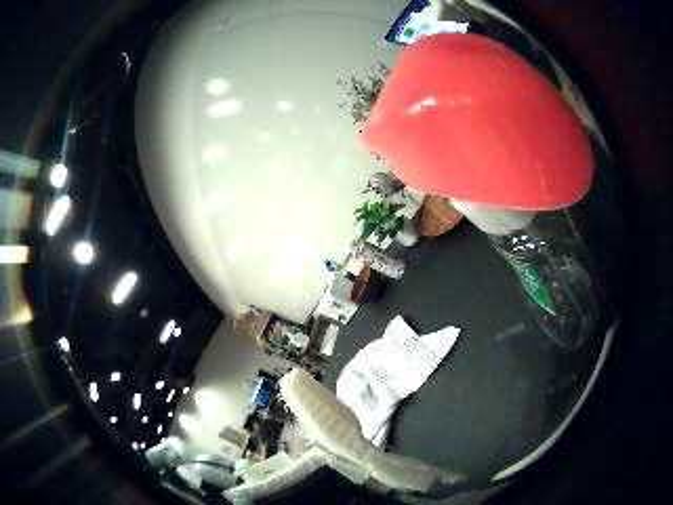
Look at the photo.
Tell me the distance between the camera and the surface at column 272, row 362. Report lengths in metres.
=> 4.5 meters
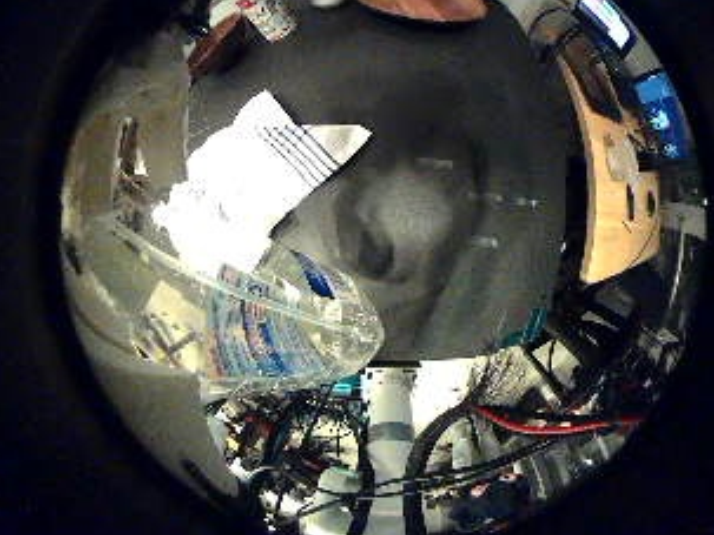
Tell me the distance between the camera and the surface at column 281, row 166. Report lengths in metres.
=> 0.2 meters
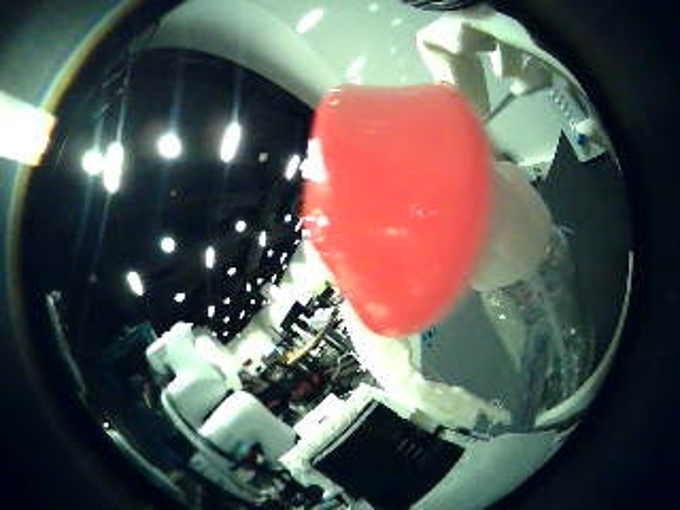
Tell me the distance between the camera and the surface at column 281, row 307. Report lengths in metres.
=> 7.3 meters
